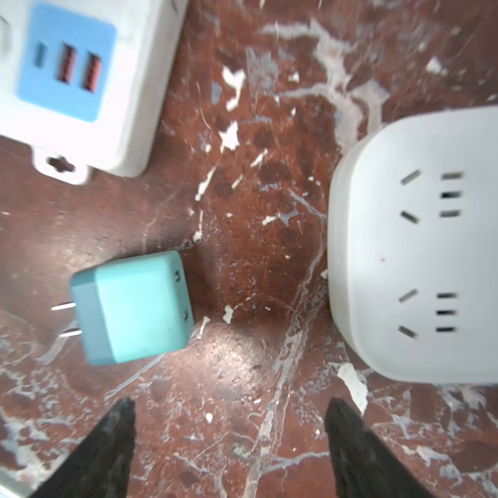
In a list sorted by increasing x-coordinate, would an object exactly at the image centre come before or after the white rounded-square socket block near 479,201?

before

If someone slid the white rounded-square socket block near 479,201 farther out on the gripper's same side, would it move right or left as seen by the camera?

right

With col = 1 - int(2 * x / width), which index would the teal charger get, column 0 or column 1?

column 1

To slide the teal charger away from the centre of the photo, which side of it should I push, left or right?

right

